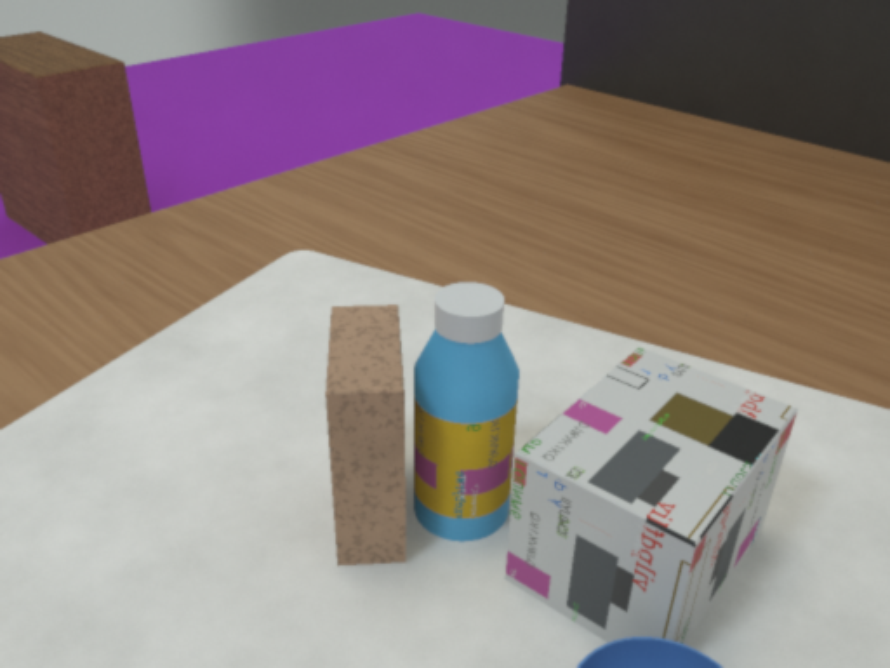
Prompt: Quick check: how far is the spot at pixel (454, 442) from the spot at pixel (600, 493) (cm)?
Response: roughly 7.5 centimeters

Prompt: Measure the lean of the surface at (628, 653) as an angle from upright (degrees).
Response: roughly 6 deg

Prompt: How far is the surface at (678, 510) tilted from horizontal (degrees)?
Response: roughly 0 deg

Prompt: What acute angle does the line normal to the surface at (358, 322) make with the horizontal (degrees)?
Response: roughly 90 deg

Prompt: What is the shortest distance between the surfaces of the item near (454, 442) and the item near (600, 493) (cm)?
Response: roughly 2.1 centimeters

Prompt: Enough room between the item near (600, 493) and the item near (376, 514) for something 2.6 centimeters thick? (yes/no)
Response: yes

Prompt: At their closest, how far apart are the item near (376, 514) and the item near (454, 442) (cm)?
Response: roughly 0.5 centimeters

